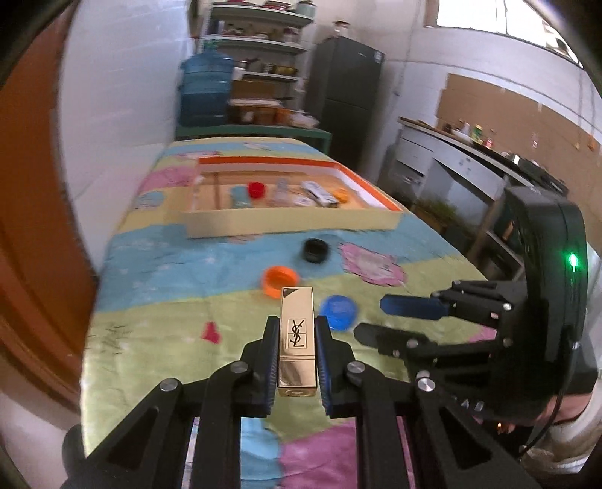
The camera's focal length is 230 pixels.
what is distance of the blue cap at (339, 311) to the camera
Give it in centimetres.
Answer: It's 17.8 centimetres away.
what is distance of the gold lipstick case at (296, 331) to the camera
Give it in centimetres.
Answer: It's 11.0 centimetres away.
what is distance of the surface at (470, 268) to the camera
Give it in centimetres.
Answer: It's 29.7 centimetres away.
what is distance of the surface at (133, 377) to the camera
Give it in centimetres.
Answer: It's 11.2 centimetres away.
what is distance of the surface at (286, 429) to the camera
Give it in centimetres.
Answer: It's 11.3 centimetres away.
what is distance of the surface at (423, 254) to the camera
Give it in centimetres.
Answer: It's 29.9 centimetres away.
